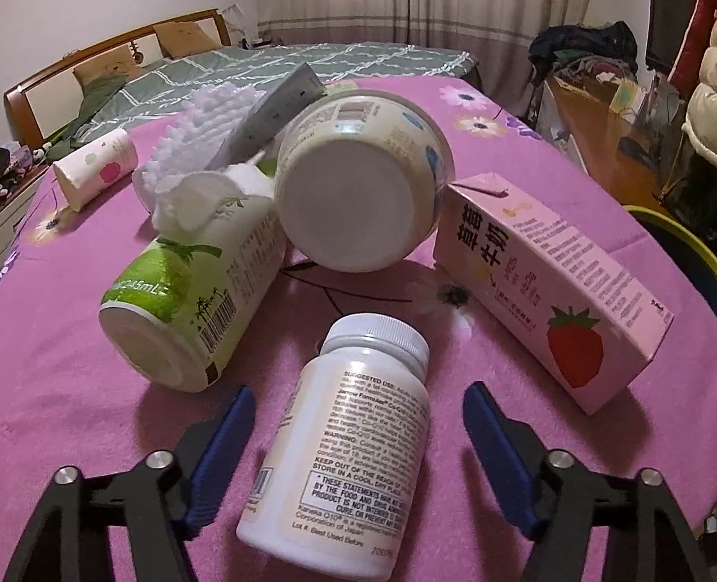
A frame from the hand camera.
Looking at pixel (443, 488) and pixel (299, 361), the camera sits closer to pixel (443, 488).
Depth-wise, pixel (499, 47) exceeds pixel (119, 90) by 29.7 in.
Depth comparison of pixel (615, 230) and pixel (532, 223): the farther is pixel (615, 230).
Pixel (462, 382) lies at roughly 5.6 in from the camera.
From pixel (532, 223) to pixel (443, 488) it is 4.6 in.
